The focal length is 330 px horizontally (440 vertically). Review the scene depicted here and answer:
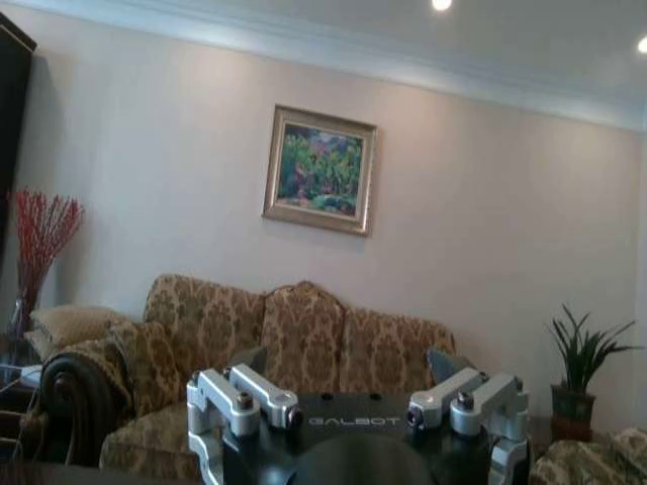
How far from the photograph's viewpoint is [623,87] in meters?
2.676

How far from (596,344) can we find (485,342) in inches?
28.12

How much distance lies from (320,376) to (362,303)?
58.7 cm

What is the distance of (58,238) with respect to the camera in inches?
89.85

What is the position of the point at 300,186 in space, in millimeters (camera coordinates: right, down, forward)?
(-196, -349, 2516)

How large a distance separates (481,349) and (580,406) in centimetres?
66.6

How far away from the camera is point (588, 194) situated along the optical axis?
2.655 metres

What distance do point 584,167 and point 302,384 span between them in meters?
2.608

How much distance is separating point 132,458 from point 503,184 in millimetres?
2774

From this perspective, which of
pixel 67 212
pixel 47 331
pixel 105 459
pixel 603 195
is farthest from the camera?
pixel 603 195

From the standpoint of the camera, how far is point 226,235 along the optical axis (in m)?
2.464

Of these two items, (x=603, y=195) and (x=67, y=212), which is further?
(x=603, y=195)

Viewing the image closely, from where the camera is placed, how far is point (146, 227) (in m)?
2.428

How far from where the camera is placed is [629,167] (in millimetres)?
2696

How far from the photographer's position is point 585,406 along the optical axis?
7.335 ft

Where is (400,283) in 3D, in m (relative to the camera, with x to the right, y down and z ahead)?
(0.570, 0.207, 2.517)

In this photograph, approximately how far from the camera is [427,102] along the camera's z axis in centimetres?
263.1

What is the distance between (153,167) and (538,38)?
3012 mm

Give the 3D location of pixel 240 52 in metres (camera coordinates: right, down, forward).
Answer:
(-0.676, -1.148, 2.566)

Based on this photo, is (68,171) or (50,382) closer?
(50,382)

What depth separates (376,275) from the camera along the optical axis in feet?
8.245

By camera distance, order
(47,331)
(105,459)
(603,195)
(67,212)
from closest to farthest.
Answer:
(105,459) → (47,331) → (67,212) → (603,195)

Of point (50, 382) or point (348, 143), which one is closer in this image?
point (50, 382)
